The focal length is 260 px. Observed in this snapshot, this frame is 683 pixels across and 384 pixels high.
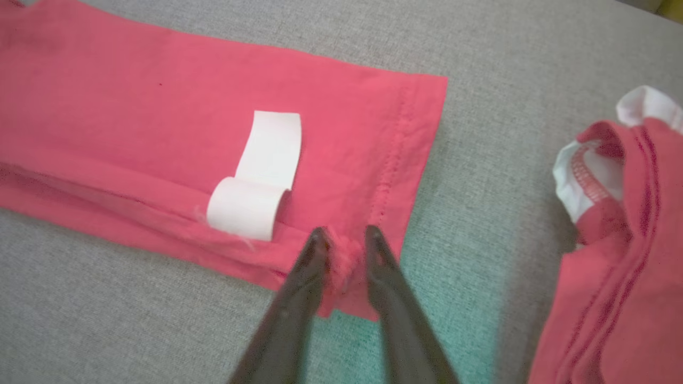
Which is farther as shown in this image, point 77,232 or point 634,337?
point 77,232

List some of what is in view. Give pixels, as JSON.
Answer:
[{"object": "red hem", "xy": [344, 256]}]

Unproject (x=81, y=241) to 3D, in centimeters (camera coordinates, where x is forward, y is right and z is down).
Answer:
(13.3, -13.6, 1.4)

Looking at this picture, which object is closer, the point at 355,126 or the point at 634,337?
the point at 634,337

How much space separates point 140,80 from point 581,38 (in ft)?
0.888

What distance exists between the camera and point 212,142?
0.434ft

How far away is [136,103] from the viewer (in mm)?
138

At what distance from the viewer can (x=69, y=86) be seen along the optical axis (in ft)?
0.463

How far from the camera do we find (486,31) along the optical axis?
15.9 cm

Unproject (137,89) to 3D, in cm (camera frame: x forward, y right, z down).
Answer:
(14.0, -11.2, -6.8)

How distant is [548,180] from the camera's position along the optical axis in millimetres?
131

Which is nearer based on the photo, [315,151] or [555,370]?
[555,370]

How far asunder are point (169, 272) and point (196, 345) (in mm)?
37

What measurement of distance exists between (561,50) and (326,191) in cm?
17.4

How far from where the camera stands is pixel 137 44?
147 millimetres

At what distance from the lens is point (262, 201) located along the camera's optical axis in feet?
0.371

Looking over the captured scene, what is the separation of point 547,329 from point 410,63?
145mm

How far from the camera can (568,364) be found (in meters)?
0.083
